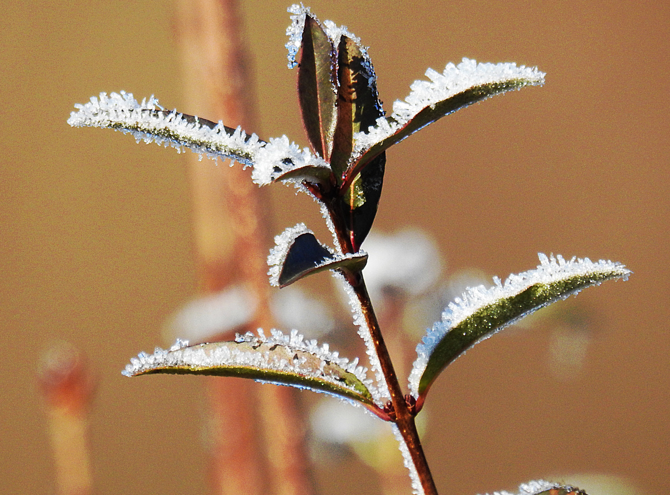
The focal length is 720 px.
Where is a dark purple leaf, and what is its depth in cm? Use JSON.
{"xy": [318, 86], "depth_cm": 9.6}
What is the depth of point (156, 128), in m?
0.087
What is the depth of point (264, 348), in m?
0.092
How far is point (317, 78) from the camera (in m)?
0.096
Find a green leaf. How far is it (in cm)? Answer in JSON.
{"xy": [263, 364], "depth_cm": 8.9}
